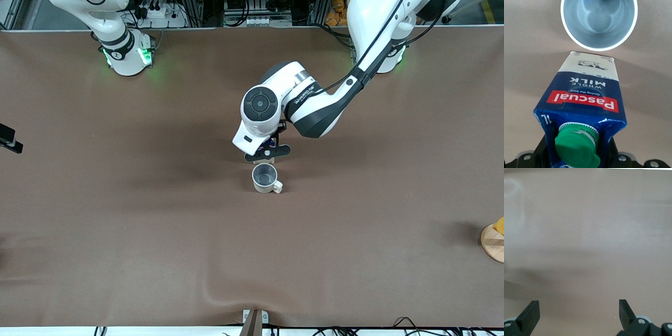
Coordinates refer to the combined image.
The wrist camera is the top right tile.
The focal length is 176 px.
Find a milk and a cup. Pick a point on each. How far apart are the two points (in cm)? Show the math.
Milk: pixel (581, 102), depth ≈ 13.4 cm
Cup: pixel (599, 10), depth ≈ 27.2 cm
Gap in the image plane ≈ 12.9 cm
Depth gap = 27.2 - 13.4 = 13.8 cm
Straight-line distance = √(gap in the image plane² + depth gap²) = √(12.9² + 13.8²) = 18.9 cm
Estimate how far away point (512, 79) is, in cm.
33.8
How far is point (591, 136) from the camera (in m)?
0.121
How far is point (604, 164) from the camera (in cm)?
12.9
